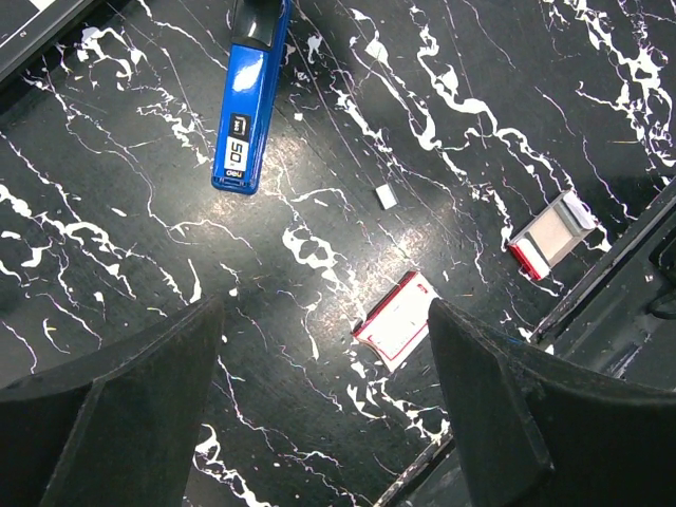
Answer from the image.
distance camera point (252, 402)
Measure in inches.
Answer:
Looks like 11.9 in.
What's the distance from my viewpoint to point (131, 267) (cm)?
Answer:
28.5 cm.
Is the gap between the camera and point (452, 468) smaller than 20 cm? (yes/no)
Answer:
No.
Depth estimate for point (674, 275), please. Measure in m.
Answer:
Roughly 0.363 m.
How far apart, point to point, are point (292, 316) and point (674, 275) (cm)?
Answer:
I'd say 34.0 cm.
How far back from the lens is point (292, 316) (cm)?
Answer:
Roughly 30.6 cm from the viewpoint.
